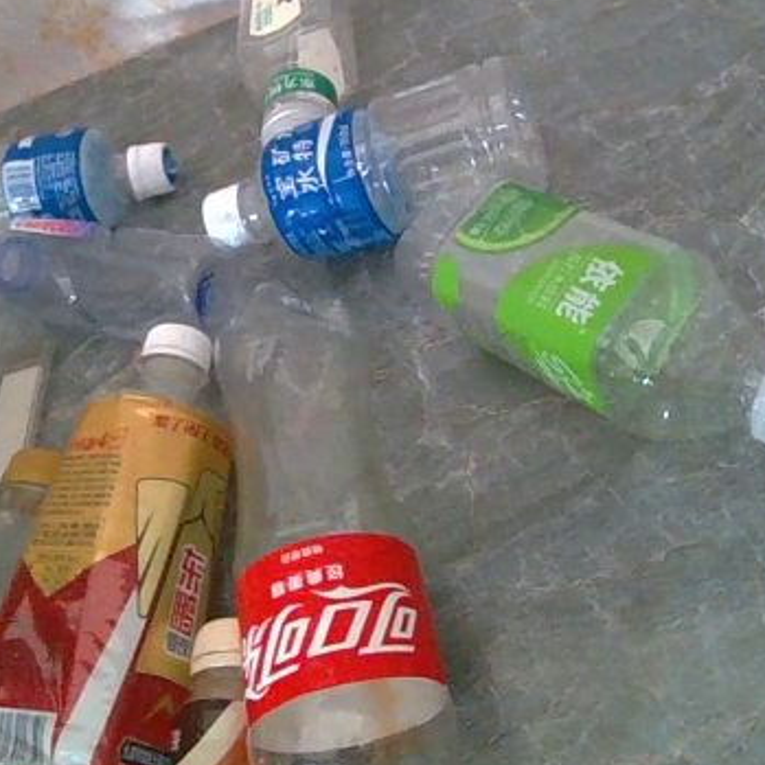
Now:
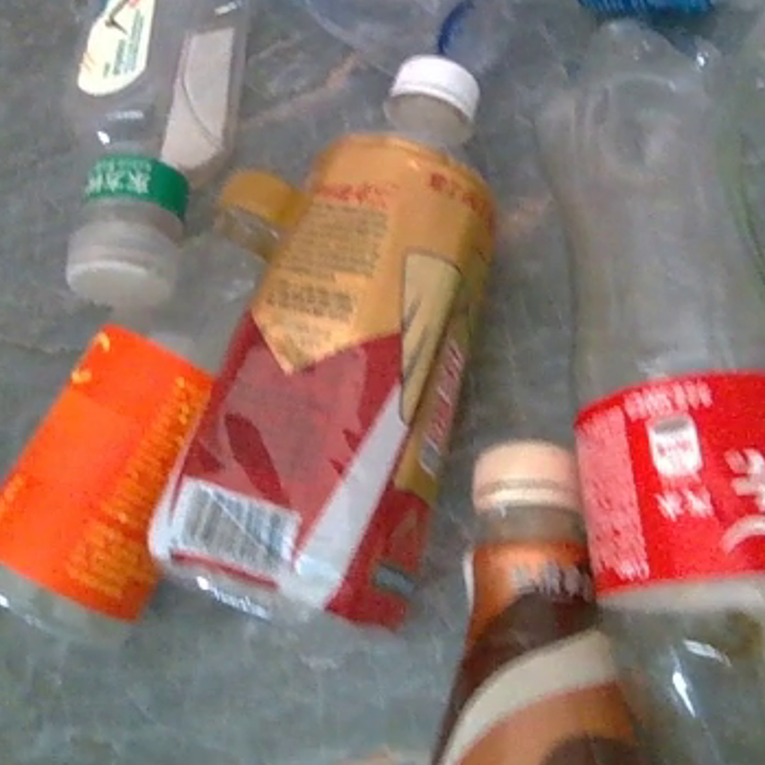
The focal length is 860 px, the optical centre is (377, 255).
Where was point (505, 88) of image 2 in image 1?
hidden
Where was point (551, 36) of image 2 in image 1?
[296, 282]
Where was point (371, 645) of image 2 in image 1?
out of view
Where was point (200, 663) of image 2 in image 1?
out of view
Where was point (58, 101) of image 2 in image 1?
out of view
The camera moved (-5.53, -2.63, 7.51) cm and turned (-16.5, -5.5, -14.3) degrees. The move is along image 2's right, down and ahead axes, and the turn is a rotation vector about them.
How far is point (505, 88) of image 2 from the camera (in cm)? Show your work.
Match in image 1: hidden, so can't triangulate
Depth by eye ~ 33.4 cm
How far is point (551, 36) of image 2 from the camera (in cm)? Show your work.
Match in image 1: (296, 282)
Lens distortion: small
Corrected for the turn = (296, 282) rotated by (16.5, 5.5, 14.3) degrees = (404, 21)
Shift in x = 404 - 551 = -147 px
Pixels from centre = 404 - 377 = 27 px
Depth = (focal length * move right - pixels from centre * move ahead) / shift = (860 * (-5.53) - 27 * 7.51) / (-147) = (-4755.8 - 202.77) / (-147) = -4958.57 / (-147) = 33.7 cm
